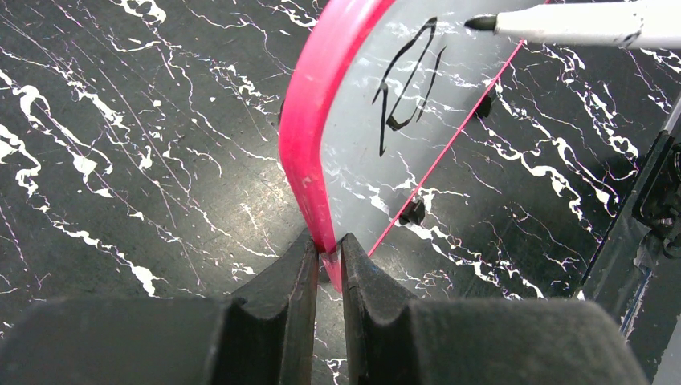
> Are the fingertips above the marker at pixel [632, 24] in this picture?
no
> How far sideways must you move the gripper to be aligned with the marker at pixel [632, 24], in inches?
right by 2.7
